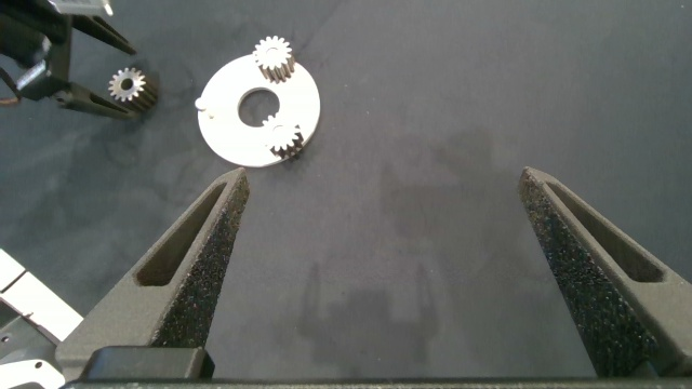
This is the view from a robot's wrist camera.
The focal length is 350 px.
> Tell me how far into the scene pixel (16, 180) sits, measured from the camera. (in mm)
Approx. 396 millimetres
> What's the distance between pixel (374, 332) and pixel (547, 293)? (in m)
Approx. 0.172 metres
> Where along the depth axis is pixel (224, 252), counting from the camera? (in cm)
Approx. 10.3 centimetres
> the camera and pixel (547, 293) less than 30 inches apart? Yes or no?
Yes
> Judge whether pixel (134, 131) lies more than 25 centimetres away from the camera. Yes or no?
Yes
